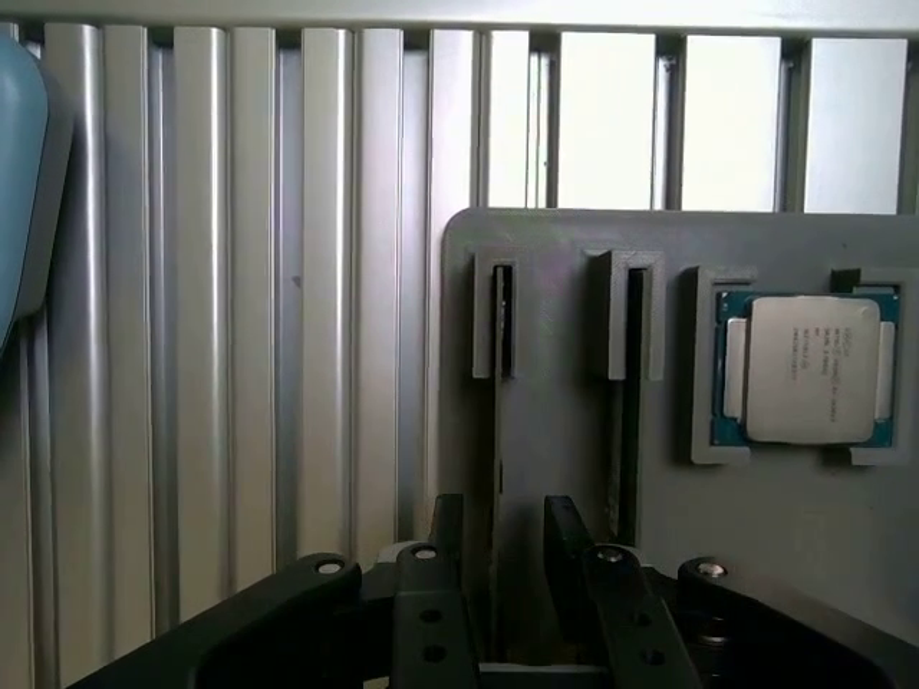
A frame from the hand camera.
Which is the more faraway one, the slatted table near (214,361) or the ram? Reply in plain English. That would be the slatted table.
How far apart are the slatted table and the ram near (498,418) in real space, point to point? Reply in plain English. About 97 millimeters, straight-line.
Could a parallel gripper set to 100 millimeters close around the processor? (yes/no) Yes.
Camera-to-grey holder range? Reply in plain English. Close to 176 millimeters.
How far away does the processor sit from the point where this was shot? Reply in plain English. The depth is 160 millimeters.
